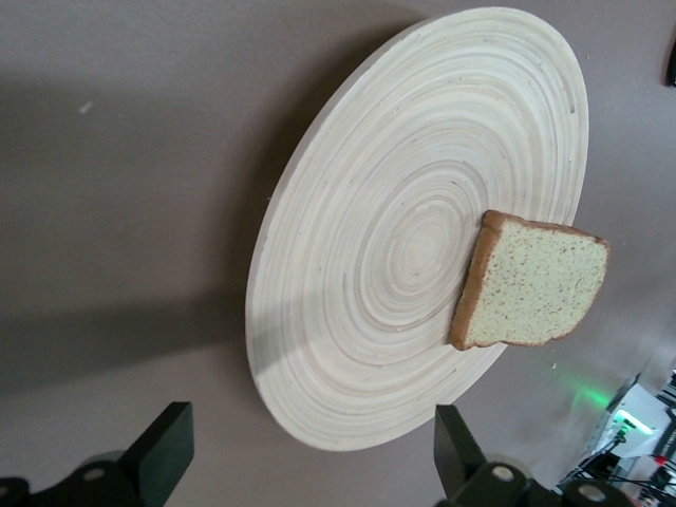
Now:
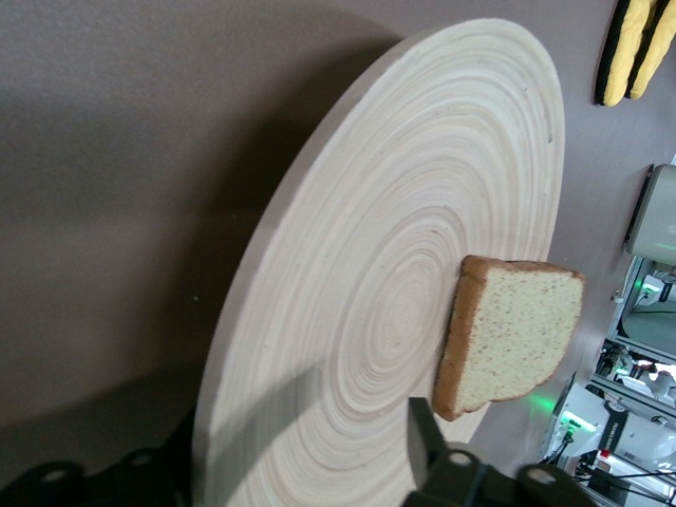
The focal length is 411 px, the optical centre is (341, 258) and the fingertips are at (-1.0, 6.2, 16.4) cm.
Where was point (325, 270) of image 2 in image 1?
[351, 192]
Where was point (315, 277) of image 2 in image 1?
[342, 194]
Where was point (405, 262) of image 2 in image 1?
[424, 204]
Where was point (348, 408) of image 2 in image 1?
[368, 314]
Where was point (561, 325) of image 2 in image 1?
[581, 287]
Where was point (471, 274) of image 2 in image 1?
[489, 225]
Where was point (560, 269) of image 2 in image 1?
[581, 233]
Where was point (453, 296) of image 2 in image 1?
[473, 244]
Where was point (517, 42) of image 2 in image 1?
[523, 24]
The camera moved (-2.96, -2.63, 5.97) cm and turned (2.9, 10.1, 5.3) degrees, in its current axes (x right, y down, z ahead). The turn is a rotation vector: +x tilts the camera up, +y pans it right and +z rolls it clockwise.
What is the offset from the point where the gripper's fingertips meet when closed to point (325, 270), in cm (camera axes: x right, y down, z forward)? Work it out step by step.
Same point in image 1: (351, 192)
Lens distortion: small
Corrected for the turn = (351, 192) rotated by (-2.9, -10.1, -5.3) degrees = (273, 215)
Parallax in y = 215 - 270 = -55 px
Pixels from centre = 215 - 258 = -43 px
Depth = (focal length × move down - pixels from centre × move ahead) / parallax = (411 × (-2.63) - (-43) × 5.97) / (-55) = (-1080.93 - (-256.71)) / (-55) = -824.22 / (-55) = 15.0 cm
Right of the camera = (x - centre x) × depth / focal length = (325 - 341) × 15.0 / 411 = -0.6 cm
Down from the camera = (y - centre y) × depth / focal length = (270 - 258) × 15.0 / 411 = 0.4 cm
From the fingertips = (right, down, depth) - fingertips = (-0.6, 0.4, 15.0) - (-1.0, 6.2, 16.4) = (0.4, -5.8, -1.4) cm
Between the fingers? no
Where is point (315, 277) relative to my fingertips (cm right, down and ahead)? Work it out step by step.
Same point in image 1: (342, 194)
Lens distortion: small
Corrected for the turn = (342, 194) rotated by (-2.9, -10.1, -5.3) degrees = (264, 218)
Parallax in y = 218 - 277 = -59 px
Pixels from centre = 218 - 258 = -40 px
Depth = (focal length × move down - pixels from centre × move ahead) / parallax = (411 × (-2.63) - (-40) × 5.97) / (-59) = (-1080.93 - (-238.8)) / (-59) = -842.13 / (-59) = 14.3 cm
Right of the camera = (x - centre x) × depth / focal length = (315 - 341) × 14.3 / 411 = -0.9 cm
Down from the camera = (y - centre y) × depth / focal length = (277 - 258) × 14.3 / 411 = 0.7 cm
From the fingertips = (right, down, depth) - fingertips = (-0.9, 0.7, 14.3) - (-1.0, 6.2, 16.4) = (0.1, -5.5, -2.1) cm
Between the fingers? no
